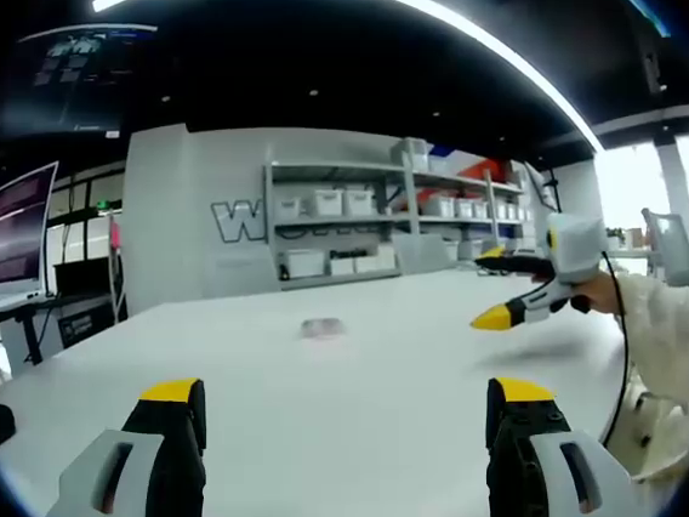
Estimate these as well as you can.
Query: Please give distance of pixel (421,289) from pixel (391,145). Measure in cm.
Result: About 320.1 centimeters apart.
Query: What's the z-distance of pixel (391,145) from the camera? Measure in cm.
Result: About 351.1 centimeters from the camera.
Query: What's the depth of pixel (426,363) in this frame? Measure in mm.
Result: I'd say 284 millimeters.
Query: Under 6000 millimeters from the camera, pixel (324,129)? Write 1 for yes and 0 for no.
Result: 1
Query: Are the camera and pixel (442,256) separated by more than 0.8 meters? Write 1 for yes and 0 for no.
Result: 1
